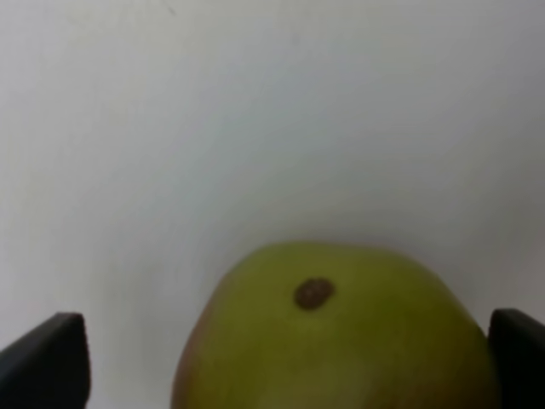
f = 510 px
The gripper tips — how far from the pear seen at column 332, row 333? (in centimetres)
2.7 centimetres
